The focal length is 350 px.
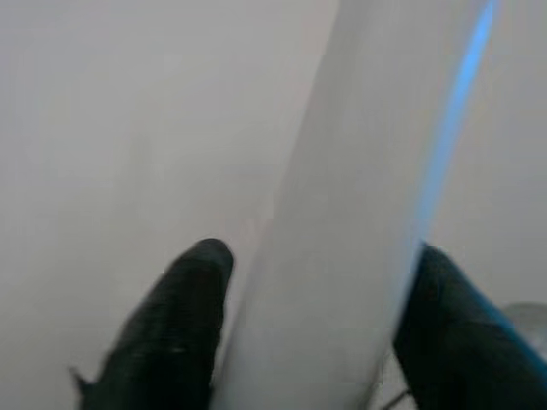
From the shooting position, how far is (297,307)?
0.221 ft

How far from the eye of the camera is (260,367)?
0.222 ft

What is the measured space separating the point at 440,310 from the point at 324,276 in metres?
0.02

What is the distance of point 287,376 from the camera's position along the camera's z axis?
6.7 cm

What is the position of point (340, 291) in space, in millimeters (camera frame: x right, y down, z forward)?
(12, 16, 67)

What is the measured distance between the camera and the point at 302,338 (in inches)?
2.63

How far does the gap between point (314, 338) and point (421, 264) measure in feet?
0.09

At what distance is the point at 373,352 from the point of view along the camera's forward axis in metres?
0.07

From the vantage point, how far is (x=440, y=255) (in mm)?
75

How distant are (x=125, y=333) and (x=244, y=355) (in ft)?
0.07

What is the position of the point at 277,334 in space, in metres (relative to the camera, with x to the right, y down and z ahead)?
(0.000, 0.025, 0.068)

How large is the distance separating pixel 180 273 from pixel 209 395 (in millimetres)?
26

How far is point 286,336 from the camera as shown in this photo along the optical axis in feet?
0.22

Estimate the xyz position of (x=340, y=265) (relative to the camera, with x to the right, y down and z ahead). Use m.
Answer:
(0.012, 0.011, 0.067)

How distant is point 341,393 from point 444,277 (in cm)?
3.1

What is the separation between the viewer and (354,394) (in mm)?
66

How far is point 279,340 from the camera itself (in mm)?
68
